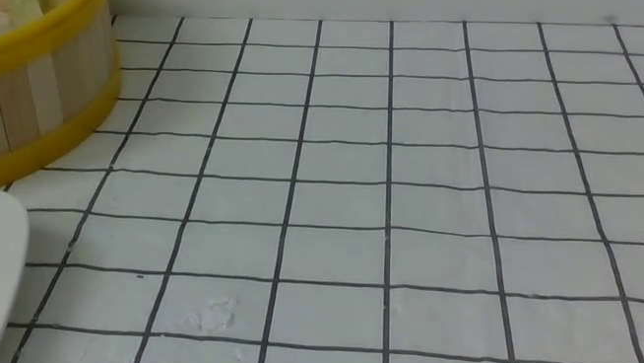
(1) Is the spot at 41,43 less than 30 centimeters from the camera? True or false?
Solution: False.
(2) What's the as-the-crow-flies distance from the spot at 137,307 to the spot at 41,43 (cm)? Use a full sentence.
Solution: The estimated distance from the spot at 41,43 to the spot at 137,307 is 14.3 centimeters.
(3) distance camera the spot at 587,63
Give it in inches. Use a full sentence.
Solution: Looking through the camera, the spot at 587,63 is about 22.7 inches away.
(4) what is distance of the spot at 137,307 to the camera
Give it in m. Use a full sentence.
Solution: In this image, the depth of the spot at 137,307 is roughly 0.372 meters.
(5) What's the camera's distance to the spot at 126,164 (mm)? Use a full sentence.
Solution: The camera is separated from the spot at 126,164 by 464 millimeters.
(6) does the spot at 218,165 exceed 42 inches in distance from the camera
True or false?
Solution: False.
